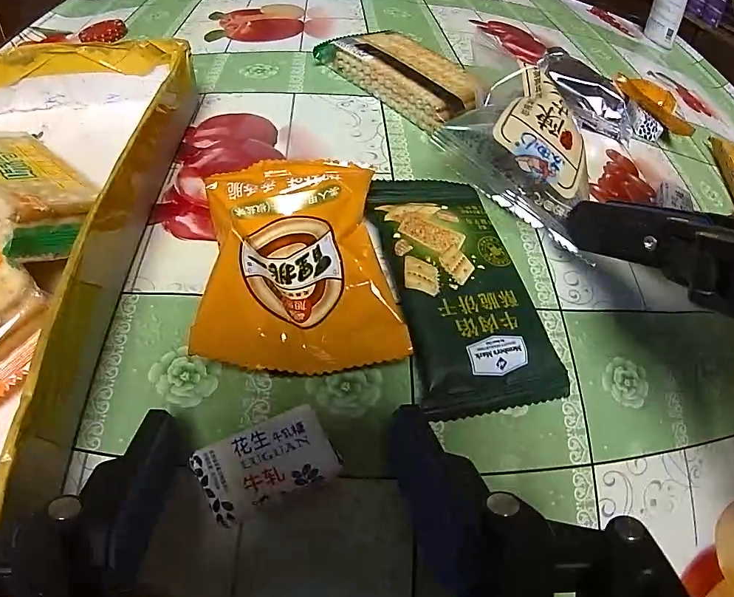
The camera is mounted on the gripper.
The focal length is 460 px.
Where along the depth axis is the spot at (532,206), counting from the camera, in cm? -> It's about 17 cm away.
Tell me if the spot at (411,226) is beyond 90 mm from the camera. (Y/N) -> Y.
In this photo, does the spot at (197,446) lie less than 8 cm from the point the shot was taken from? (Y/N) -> N.
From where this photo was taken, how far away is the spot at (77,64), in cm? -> Somewhere near 19 cm.
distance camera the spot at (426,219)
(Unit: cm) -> Roughly 16 cm.
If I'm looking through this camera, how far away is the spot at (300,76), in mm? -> Roughly 239 mm from the viewpoint.
